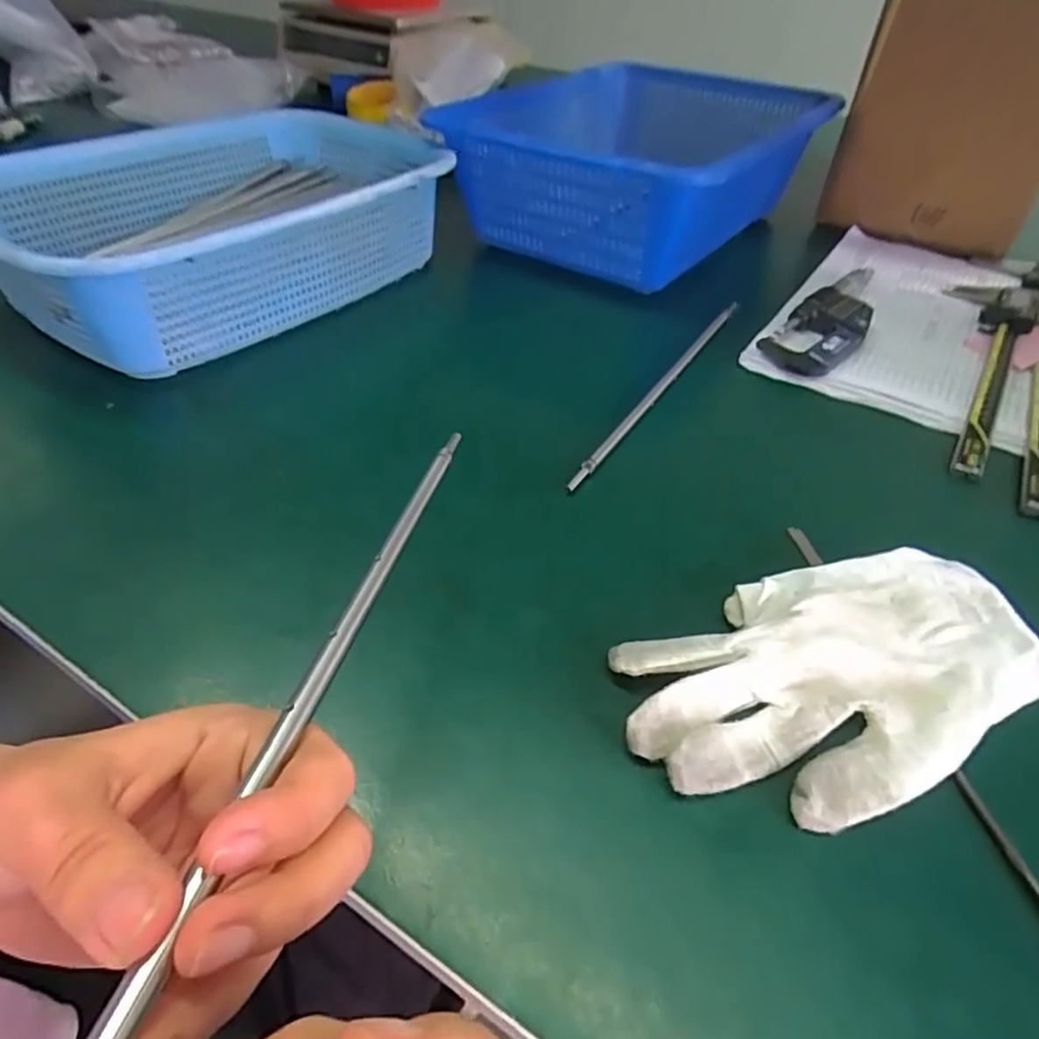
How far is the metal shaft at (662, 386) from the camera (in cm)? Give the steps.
Opposite edges: (737, 304), (566, 490)
Actual span ~ 17.5 cm
Span in the image = sqrt((737 - 566)**2 + (490 - 304)**2) = 253 px
Focal length ~ 650 px
Distance from the camera = focal length * actual span / span in the image = 650 * 17.5 / 253 = 45.0 cm
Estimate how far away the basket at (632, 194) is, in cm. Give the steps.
Opposite edges: (422, 114), (793, 172)
Actual span ~ 36.5 cm
Span in the image = sqrt((793 - 422)**2 + (172 - 114)**2) = 376 px
Distance from the camera = focal length * actual span / span in the image = 650 * 36.5 / 376 = 63.1 cm
